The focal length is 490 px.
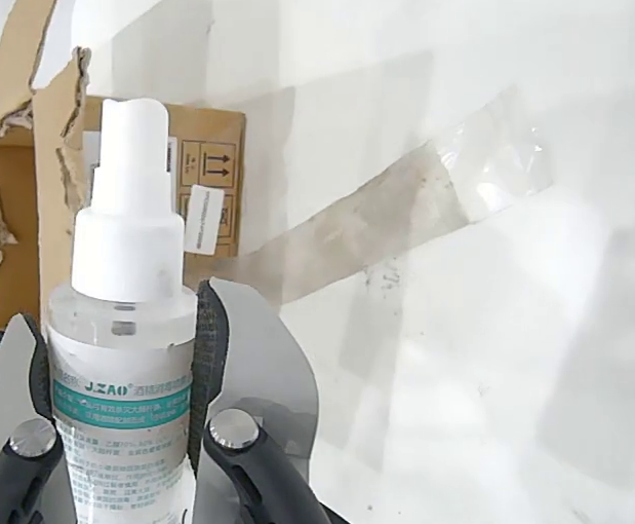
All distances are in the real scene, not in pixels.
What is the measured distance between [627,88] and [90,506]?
234 millimetres

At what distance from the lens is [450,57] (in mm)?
267

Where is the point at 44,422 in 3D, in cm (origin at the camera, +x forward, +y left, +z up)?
(8.1, 5.1, -3.0)

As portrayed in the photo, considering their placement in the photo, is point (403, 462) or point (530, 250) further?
point (403, 462)

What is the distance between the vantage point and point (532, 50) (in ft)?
0.786

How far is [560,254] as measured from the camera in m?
0.233

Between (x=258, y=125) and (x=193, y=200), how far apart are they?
7.6 centimetres

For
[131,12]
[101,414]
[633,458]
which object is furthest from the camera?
[131,12]

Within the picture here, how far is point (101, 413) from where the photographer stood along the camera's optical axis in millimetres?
98

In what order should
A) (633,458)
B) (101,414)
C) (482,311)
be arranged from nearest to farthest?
(101,414)
(633,458)
(482,311)

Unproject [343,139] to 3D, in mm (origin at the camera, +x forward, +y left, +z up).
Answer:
(319, -11, 73)

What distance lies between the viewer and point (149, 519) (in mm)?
108

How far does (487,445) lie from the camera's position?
25.5 centimetres

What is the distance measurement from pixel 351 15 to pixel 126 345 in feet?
0.893

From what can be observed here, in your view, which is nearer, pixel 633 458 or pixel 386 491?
pixel 633 458

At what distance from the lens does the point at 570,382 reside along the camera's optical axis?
0.230 meters

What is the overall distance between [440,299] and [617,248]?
80 millimetres

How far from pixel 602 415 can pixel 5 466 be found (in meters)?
0.225

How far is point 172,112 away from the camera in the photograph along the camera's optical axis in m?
0.333

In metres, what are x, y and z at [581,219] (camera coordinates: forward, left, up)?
(0.228, -0.102, 0.016)

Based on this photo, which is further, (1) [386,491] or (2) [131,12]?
(2) [131,12]

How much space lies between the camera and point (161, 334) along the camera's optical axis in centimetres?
10.2

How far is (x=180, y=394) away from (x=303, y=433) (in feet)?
0.101
